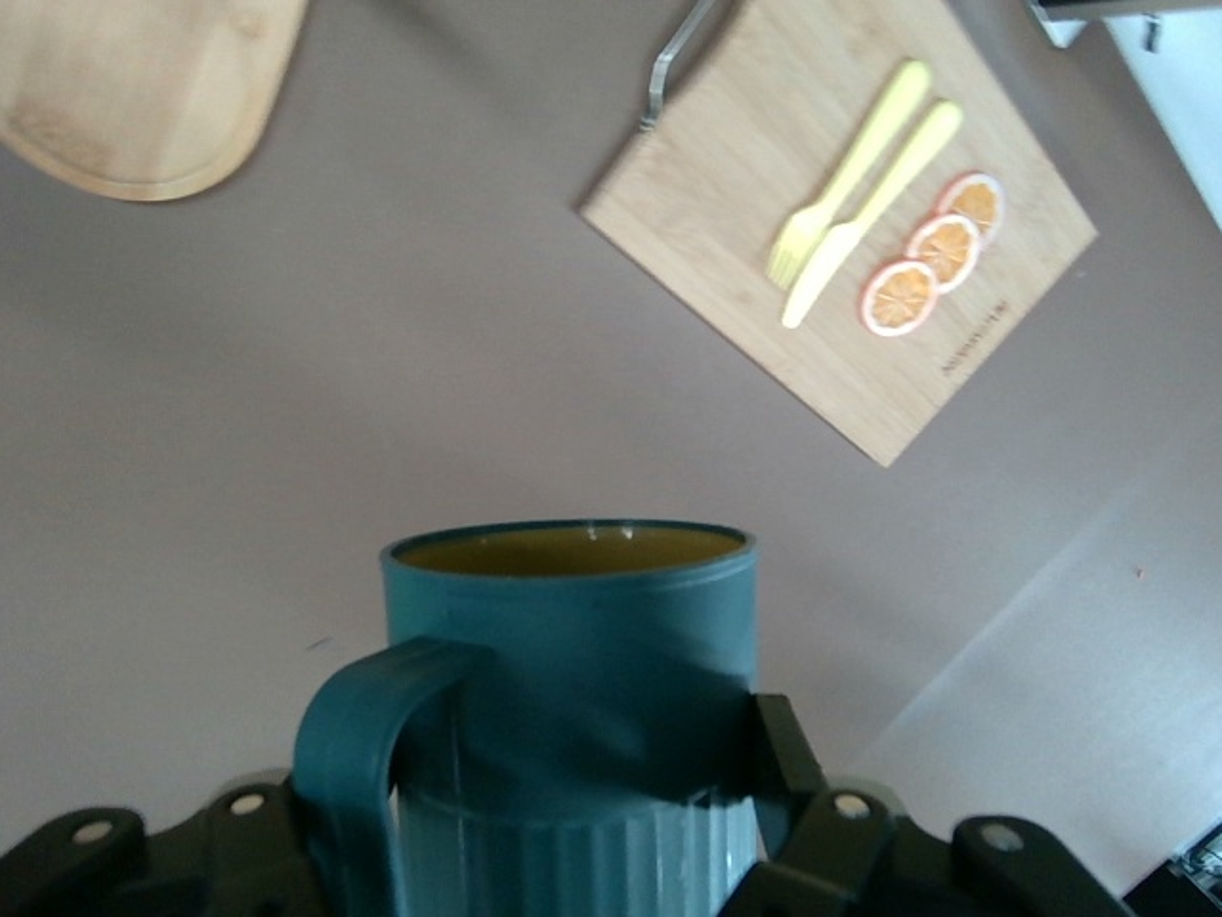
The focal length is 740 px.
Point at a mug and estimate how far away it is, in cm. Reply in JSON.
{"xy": [548, 715], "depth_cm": 11.7}
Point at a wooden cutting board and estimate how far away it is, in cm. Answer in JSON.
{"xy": [697, 195], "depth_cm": 45.9}
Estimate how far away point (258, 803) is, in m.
0.11
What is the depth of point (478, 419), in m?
0.50
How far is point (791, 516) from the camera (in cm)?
62.0
